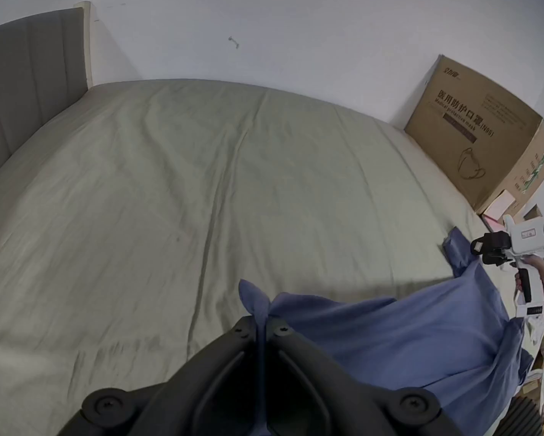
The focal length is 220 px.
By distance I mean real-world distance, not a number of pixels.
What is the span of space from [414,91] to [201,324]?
4.147 ft

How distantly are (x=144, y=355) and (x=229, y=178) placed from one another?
0.264 m

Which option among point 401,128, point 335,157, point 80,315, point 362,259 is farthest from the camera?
point 401,128

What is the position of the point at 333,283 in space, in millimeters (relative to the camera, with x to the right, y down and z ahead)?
(75, 78, 247)

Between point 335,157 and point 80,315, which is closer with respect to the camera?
point 80,315

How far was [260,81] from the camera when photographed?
0.764 metres

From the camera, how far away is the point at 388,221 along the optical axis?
1.182 ft

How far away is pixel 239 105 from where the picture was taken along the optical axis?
559 millimetres

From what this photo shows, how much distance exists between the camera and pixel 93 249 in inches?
7.65

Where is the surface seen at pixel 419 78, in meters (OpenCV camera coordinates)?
(0.733, -0.694, 0.771)

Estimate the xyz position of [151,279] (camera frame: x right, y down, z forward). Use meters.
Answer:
(-0.124, 0.063, 0.195)

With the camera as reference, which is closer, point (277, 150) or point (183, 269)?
point (183, 269)

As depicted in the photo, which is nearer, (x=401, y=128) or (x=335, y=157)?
(x=335, y=157)

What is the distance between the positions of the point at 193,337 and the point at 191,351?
0.014 m

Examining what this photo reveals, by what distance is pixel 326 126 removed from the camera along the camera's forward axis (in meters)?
0.600

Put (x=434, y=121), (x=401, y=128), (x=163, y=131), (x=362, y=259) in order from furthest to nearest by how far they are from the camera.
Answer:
(x=401, y=128), (x=434, y=121), (x=163, y=131), (x=362, y=259)

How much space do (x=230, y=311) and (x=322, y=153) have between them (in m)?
0.387

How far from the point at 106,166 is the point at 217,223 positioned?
227mm

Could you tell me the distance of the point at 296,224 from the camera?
297 mm

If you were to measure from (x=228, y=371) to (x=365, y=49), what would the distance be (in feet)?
3.483

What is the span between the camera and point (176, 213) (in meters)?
0.259

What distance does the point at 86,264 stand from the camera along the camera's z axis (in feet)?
0.588

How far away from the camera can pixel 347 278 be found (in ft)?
0.841
